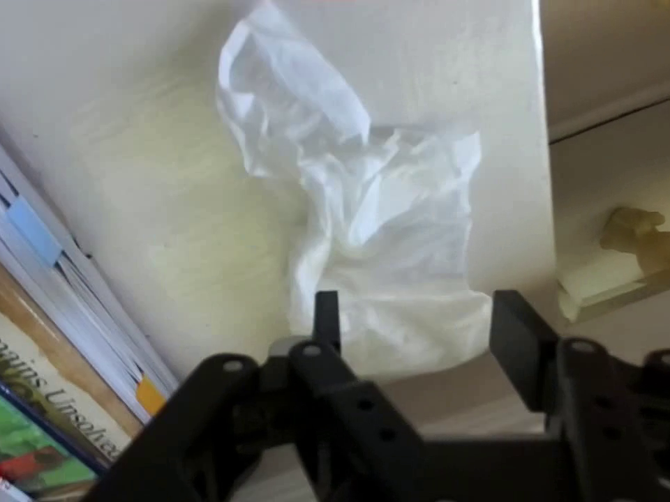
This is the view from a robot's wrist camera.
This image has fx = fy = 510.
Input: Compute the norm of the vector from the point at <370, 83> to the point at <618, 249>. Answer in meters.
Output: about 0.468 meters
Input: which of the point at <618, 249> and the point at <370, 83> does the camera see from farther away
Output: the point at <618, 249>
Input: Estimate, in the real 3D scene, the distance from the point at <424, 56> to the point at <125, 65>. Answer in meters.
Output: about 0.109 meters
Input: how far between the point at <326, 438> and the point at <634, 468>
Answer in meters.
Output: about 0.052 meters
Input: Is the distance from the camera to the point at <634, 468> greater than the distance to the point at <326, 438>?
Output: no
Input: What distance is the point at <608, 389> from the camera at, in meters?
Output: about 0.102 meters
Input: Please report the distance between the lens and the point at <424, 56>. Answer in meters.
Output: about 0.196 meters
